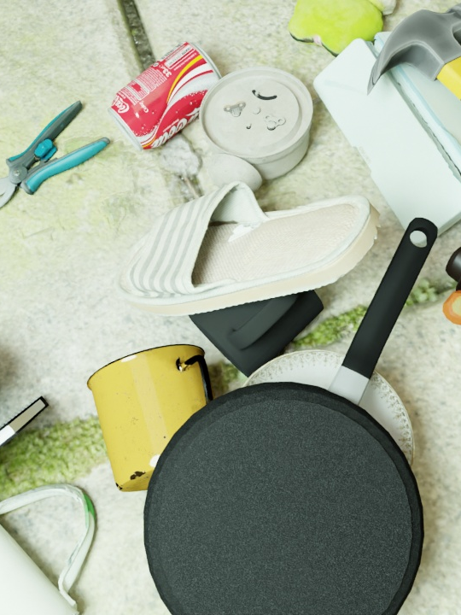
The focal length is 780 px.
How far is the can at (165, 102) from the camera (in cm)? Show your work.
Edge pixels: (123, 130), (210, 58)
True size across the view ≈ 11.0 cm
Apparent size = √((210 − 123)² + (130 − 58)²) = 113 px
Distance = focal length × true size / apparent size = 780 × 11.0 / 113 = 75.9 cm
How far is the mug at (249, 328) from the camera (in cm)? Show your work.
Edge pixels: (201, 331), (323, 305)
True size across the view ≈ 10.4 cm
Apparent size = √((323 − 201)² + (331 − 305)²) = 125 px
Distance = focal length × true size / apparent size = 780 × 10.4 / 125 = 64.9 cm
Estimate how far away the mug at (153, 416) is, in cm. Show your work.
Edge pixels: (111, 362), (147, 489)
True size across the view ≈ 10.6 cm
Apparent size = √((147 − 111)² + (489 − 362)²) = 132 px
Distance = focal length × true size / apparent size = 780 × 10.6 / 132 = 62.6 cm
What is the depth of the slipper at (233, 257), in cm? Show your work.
Edge pixels: (121, 274), (377, 218)
True size across the view ≈ 21.3 cm
Apparent size = √((377 − 121)² + (274 − 218)²) = 262 px
Distance = focal length × true size / apparent size = 780 × 21.3 / 262 = 63.4 cm
